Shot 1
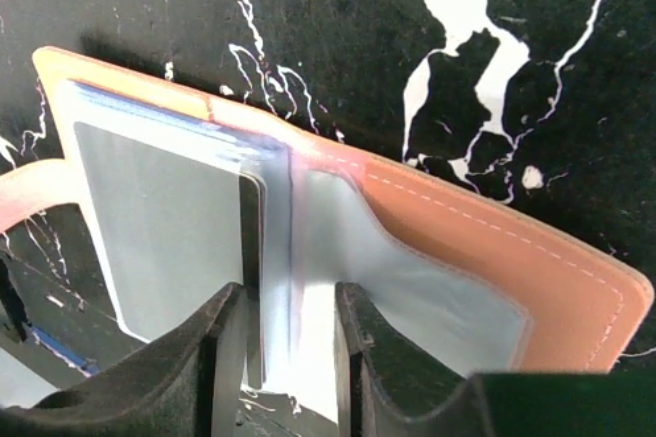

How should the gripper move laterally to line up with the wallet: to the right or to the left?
Left
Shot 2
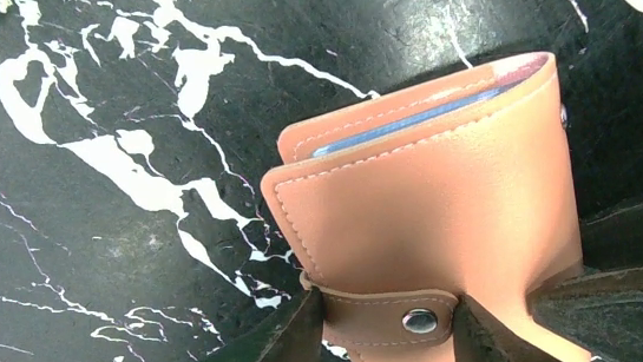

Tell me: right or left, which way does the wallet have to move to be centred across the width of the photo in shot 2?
Left
